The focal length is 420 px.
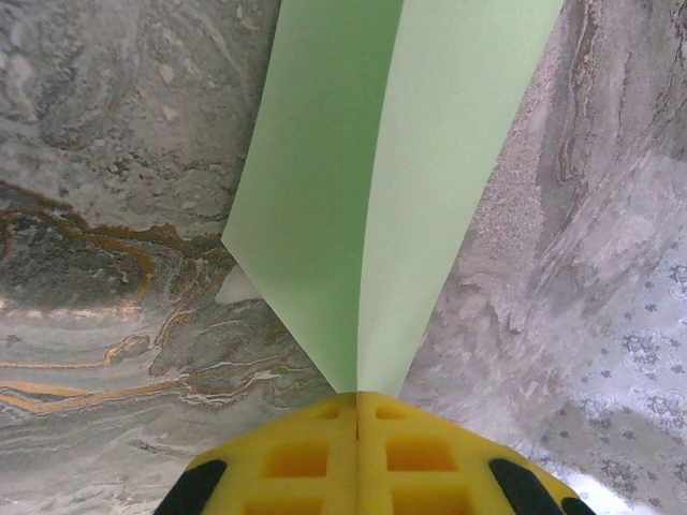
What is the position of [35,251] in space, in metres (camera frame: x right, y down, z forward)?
(-0.056, -0.001, 0.074)

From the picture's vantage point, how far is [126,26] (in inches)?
2.64

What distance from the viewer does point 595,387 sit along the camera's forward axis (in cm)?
60.7

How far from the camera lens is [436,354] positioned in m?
0.210

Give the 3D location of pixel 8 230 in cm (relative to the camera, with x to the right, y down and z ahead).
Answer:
(-5.7, -0.5, 7.0)

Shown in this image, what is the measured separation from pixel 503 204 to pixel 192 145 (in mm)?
137

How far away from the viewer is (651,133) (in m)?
0.261

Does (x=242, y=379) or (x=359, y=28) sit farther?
(x=242, y=379)

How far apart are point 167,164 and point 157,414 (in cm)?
6.8

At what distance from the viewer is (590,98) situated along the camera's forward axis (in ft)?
0.608

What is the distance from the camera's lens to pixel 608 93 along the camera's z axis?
0.194 meters

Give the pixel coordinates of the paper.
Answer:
(365,161)

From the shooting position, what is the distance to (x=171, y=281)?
94 mm

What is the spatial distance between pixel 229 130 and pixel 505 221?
139 millimetres

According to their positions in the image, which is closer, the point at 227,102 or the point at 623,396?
the point at 227,102

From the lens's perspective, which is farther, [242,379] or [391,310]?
[242,379]

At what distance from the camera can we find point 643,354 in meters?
0.574

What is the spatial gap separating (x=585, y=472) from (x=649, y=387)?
0.154 m
